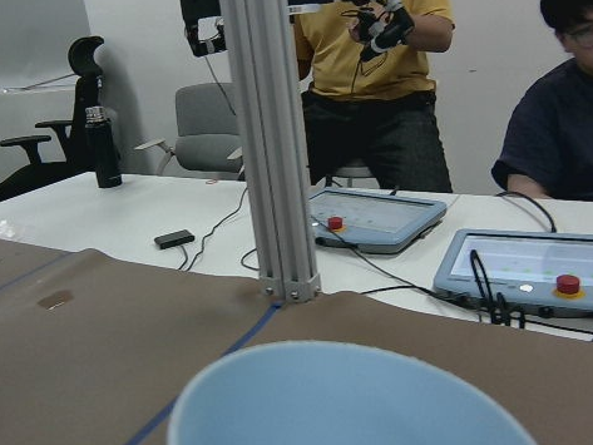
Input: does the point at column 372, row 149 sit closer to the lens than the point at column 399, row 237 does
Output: no
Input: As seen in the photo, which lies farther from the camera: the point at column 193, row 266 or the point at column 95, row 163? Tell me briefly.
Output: The more distant is the point at column 95, row 163.
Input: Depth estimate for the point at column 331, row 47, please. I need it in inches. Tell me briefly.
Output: Maybe 68.3 in.
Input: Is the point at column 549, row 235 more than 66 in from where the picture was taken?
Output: no
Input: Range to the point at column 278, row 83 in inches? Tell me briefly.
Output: The camera is 22.8 in from the point at column 278, row 83.
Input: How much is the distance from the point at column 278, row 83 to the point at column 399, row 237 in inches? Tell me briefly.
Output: About 19.9 in.
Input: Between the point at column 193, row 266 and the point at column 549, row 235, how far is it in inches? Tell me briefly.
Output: 23.9 in or so.
